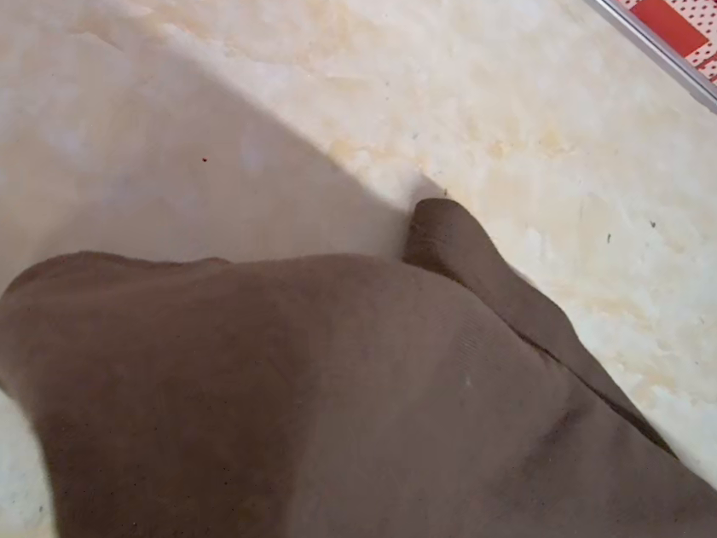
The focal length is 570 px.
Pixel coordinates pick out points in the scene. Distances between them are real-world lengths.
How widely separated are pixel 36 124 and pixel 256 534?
21.0 centimetres

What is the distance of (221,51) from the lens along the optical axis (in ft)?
0.928

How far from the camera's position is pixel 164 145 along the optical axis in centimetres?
25.7

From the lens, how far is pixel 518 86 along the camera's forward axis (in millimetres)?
407

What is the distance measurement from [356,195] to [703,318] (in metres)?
0.274

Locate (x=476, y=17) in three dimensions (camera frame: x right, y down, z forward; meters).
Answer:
(0.075, -0.159, 0.398)

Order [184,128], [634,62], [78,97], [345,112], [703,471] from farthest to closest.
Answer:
[634,62], [703,471], [345,112], [184,128], [78,97]

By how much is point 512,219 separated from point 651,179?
5.68 inches

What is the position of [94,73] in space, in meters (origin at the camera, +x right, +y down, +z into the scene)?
(-0.123, -0.085, 0.242)

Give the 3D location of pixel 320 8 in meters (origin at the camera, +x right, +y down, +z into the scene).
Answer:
(-0.022, -0.143, 0.325)

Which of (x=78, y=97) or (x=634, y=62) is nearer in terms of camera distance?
(x=78, y=97)

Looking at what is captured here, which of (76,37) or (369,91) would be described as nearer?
(76,37)

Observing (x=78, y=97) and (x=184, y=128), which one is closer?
(x=78, y=97)

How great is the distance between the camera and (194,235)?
25.9 cm

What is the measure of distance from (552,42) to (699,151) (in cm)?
15.0

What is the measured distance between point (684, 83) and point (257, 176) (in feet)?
1.428

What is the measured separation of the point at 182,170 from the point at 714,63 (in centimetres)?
51.2

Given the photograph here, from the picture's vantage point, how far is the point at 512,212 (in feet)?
1.245

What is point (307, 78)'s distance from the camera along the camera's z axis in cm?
31.1

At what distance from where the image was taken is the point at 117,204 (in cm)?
24.0

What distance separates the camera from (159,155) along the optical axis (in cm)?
25.5

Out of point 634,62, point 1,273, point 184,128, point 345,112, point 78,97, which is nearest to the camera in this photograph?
point 1,273

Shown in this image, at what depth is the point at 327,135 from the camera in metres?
0.312
